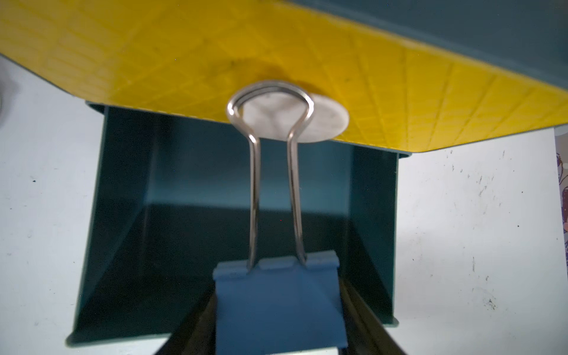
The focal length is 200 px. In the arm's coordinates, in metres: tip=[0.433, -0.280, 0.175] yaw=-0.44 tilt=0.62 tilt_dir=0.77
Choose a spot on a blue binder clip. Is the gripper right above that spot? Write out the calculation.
Blue binder clip: pixel (277, 310)
Spot straight below the gripper: (280, 286)
Error right in the image ≈ -0.006 m
Error up in the image ≈ -0.001 m
Image right, in the arm's axes = (cos(yaw), sin(yaw)) = (cos(-0.44), sin(-0.44)) = (0.905, -0.426)
Image up, in the arm's axes = (-sin(yaw), cos(yaw)) = (0.426, 0.905)
Move = error right × image right + error up × image up = -0.006 × (0.905, -0.426) + (-0.001) × (0.426, 0.905) = (-0.006, 0.002) m
Goal = tip + move = (0.433, -0.280) + (-0.006, 0.002) = (0.427, -0.278) m
Length of the move = √((-0.006)² + 0.002²) = 0.006 m
Lined up (within 0.02 m)? 0.006 < 0.02, so yes
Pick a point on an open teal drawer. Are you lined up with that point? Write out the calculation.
Open teal drawer: pixel (123, 215)
Spot straight below the gripper: (280, 286)
Error right in the image ≈ -0.092 m
Error up in the image ≈ 0.029 m
Image right, in the arm's axes = (cos(yaw), sin(yaw)) = (cos(-0.44), sin(-0.44)) = (0.905, -0.426)
Image up, in the arm's axes = (-sin(yaw), cos(yaw)) = (0.426, 0.905)
Move = error right × image right + error up × image up = -0.092 × (0.905, -0.426) + 0.029 × (0.426, 0.905) = (-0.071, 0.065) m
Goal = tip + move = (0.433, -0.280) + (-0.071, 0.065) = (0.362, -0.215) m
Length of the move = √((-0.071)² + 0.065²) = 0.096 m
Lined up (within 0.02 m)? 0.096 ≥ 0.02, so no
